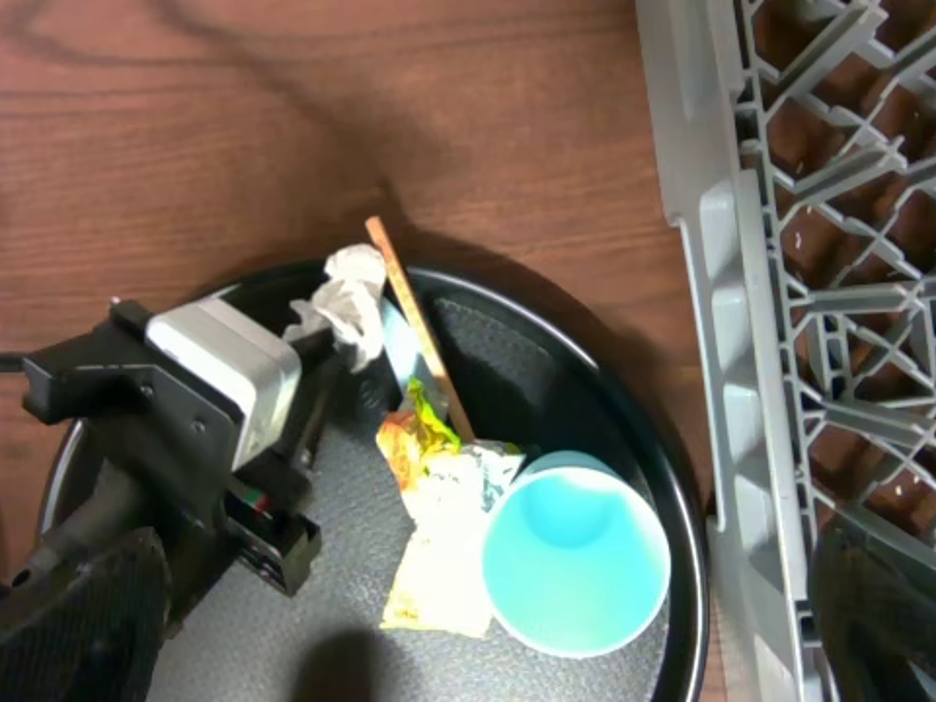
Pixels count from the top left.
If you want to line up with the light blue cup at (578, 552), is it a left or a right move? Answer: Right
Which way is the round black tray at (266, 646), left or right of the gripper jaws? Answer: Left
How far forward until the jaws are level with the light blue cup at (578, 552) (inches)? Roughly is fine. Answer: 7 in
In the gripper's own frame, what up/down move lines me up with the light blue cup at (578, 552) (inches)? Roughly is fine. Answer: Down by 6 in
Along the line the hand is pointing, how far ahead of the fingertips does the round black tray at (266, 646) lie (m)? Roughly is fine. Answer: 0.18 m
